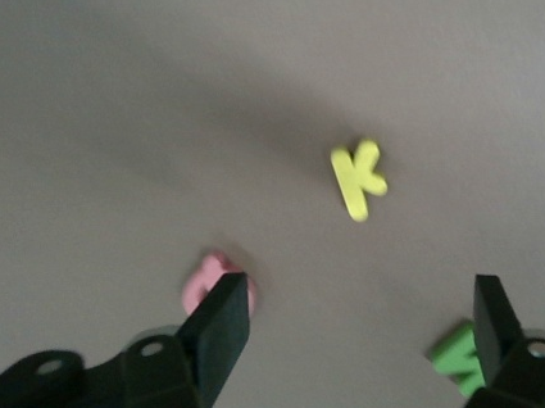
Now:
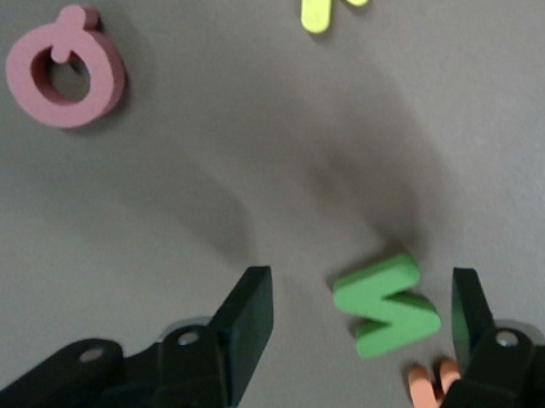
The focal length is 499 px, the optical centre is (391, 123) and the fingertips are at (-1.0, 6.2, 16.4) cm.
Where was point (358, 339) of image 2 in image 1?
[457, 386]
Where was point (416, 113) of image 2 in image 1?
[447, 242]
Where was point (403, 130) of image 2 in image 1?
[443, 255]
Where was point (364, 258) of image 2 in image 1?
[445, 333]
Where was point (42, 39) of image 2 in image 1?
[197, 281]
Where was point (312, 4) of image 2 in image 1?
[353, 203]
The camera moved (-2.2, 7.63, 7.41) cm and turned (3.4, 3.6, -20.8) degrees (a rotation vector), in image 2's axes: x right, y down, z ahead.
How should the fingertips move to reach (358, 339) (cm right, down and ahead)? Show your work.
Same point in image 1: (457, 386)
Lens distortion: small
With the camera's turn undone = (457, 386) rotated by (-3.4, -3.6, 20.8) degrees = (322, 425)
Shift in y = 425 - 339 = 86 px
Pixels from centre = 425 - 123 = 302 px
Depth = (focal length * move down - pixels from centre * move ahead) / shift = (499 * 7.63 - 302 * 7.41) / 86 = (3807.37 - 2237.82) / 86 = 1569.55 / 86 = 18.3 cm
Right of the camera = (x - centre x) * depth / focal length = (358 - 391) * 18.3 / 499 = -1.2 cm
Down from the camera = (y - centre y) * depth / focal length = (339 - 123) * 18.3 / 499 = 7.9 cm
Offset = (right, down, depth) - fingertips = (-1.2, 7.9, 18.3) - (-1.0, 6.2, 16.4) = (-0.2, 1.7, 1.9) cm
Between the fingers? no
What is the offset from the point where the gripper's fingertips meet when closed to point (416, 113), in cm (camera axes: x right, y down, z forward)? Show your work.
Same point in image 1: (447, 242)
Lens distortion: small
With the camera's turn undone = (447, 242) rotated by (-3.4, -3.6, 20.8) degrees = (365, 280)
Shift in y = 280 - 113 = 167 px
Pixels from centre = 280 - 123 = 157 px
Depth = (focal length * move down - pixels from centre * move ahead) / shift = (499 * 7.63 - 157 * 7.41) / 167 = (3807.37 - 1163.37) / 167 = 2644 / 167 = 15.8 cm
Right of the camera = (x - centre x) * depth / focal length = (416 - 391) * 15.8 / 499 = 0.8 cm
Down from the camera = (y - centre y) * depth / focal length = (113 - 123) * 15.8 / 499 = -0.3 cm
Offset = (right, down, depth) - fingertips = (0.8, -0.3, 15.8) - (-1.0, 6.2, 16.4) = (1.8, -6.5, -0.6) cm
Between the fingers? no
